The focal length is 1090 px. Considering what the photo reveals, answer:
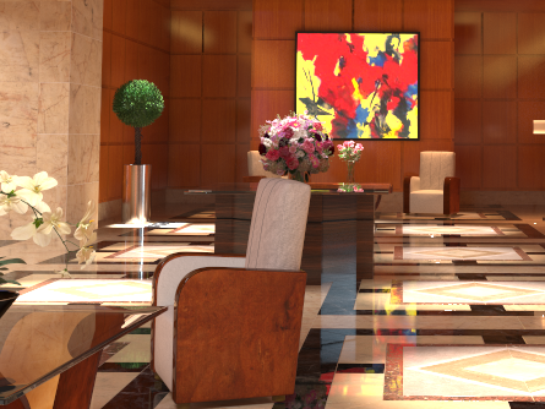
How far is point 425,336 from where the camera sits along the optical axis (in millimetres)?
6486

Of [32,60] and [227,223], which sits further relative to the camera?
[32,60]

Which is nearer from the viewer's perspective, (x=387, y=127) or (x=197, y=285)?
(x=197, y=285)

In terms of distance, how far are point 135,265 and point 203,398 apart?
5519 mm

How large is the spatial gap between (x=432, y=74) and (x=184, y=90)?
16.1 feet

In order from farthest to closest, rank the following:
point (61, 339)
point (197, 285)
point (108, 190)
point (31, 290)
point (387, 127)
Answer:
1. point (387, 127)
2. point (108, 190)
3. point (31, 290)
4. point (197, 285)
5. point (61, 339)

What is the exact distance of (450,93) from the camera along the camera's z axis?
17011 mm

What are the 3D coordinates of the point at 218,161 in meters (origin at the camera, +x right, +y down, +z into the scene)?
(-0.95, -0.79, 19.73)

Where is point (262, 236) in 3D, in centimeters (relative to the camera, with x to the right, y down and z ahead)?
(-4, 15, 510)

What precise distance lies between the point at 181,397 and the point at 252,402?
13.6 inches

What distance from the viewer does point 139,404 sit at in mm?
4973

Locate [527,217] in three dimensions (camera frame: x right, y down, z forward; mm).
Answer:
(3785, 213, 16027)

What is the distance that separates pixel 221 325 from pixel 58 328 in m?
0.98

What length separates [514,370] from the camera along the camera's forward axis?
550 centimetres

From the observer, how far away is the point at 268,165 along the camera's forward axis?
928 cm

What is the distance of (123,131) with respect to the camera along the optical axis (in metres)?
16.6

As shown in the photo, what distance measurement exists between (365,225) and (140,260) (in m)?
2.57

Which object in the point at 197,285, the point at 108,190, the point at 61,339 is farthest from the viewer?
the point at 108,190

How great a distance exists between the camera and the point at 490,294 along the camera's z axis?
8139mm

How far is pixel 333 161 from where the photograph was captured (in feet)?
56.7

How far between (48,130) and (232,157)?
699cm

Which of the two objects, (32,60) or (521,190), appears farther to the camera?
(521,190)

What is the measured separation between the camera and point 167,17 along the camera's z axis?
19364 millimetres
